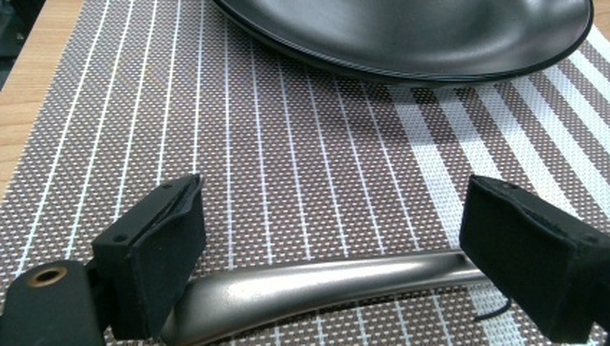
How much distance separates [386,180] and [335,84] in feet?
0.183

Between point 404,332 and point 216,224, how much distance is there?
70 millimetres

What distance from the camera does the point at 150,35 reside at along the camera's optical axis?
0.161 meters

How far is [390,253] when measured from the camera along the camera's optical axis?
108mm

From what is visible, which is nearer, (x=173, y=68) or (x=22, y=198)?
(x=22, y=198)

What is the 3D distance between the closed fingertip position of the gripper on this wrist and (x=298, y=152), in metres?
0.024

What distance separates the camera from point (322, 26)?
0.167m

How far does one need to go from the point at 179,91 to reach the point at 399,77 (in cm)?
9.5

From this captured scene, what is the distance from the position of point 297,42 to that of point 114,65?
0.088 meters

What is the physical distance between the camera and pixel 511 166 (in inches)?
5.17

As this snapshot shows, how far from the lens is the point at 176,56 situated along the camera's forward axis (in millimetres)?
153

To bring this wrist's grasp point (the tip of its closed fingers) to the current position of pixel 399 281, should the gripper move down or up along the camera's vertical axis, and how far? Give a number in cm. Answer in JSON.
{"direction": "down", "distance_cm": 2.7}

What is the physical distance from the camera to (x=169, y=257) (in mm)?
69

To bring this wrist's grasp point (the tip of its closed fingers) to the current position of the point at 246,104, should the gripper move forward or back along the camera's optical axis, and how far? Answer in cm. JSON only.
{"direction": "forward", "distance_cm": 2.6}

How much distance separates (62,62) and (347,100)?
135 mm

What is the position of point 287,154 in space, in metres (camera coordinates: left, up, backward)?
(0.007, 0.007, -0.126)

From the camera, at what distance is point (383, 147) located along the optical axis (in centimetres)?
13.2

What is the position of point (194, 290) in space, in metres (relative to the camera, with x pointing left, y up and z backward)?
(0.028, -0.030, -0.080)

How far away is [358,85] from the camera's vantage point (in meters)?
0.151

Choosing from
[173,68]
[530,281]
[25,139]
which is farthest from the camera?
[173,68]

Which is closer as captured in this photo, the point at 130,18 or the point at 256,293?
the point at 256,293

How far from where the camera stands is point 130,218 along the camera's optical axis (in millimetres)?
67

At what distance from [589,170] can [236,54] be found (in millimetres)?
169

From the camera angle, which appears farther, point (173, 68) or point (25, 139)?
point (173, 68)

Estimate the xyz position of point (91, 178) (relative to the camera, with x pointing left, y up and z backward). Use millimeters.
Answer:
(79, -2, -115)

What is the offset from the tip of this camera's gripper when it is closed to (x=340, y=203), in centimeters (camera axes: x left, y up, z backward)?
(-0.4, -0.4, -0.3)

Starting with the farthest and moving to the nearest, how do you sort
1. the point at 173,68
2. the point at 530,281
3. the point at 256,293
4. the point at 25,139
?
the point at 173,68 > the point at 25,139 > the point at 256,293 > the point at 530,281
